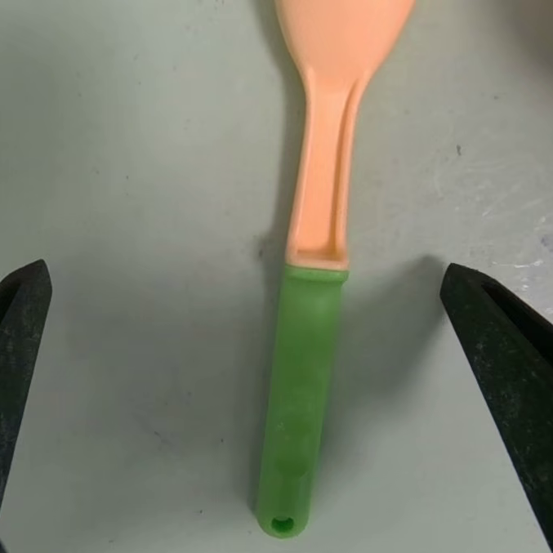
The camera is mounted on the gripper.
The green handle is roughly 0.014 m across.
